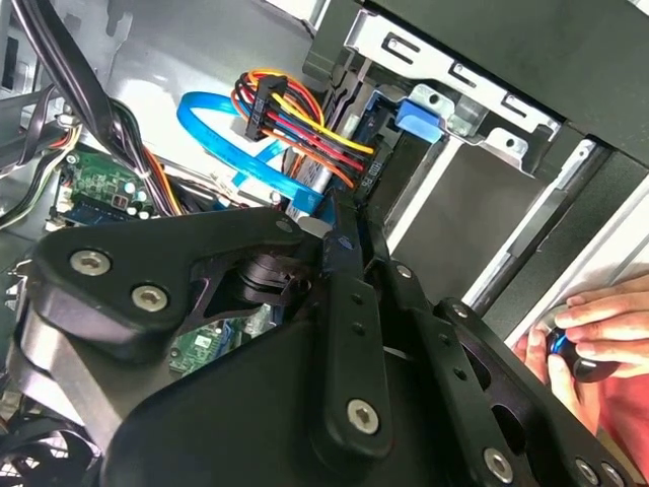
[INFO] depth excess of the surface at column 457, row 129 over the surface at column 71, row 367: 88 mm
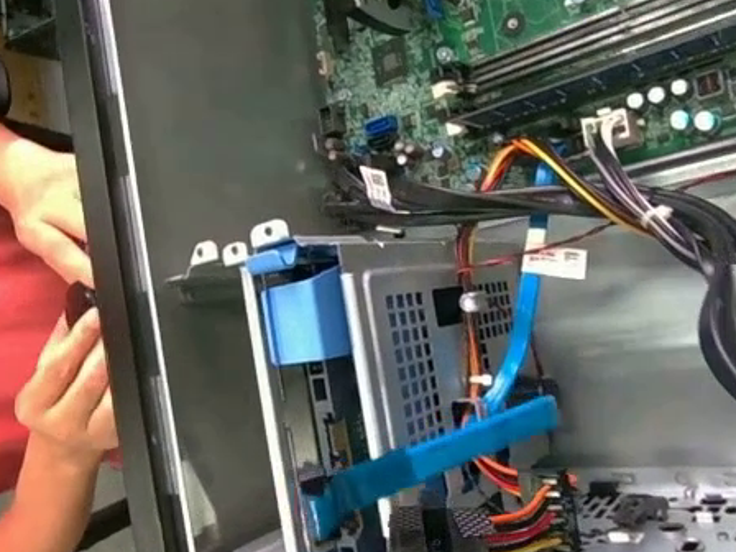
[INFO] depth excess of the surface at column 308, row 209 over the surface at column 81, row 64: 102 mm
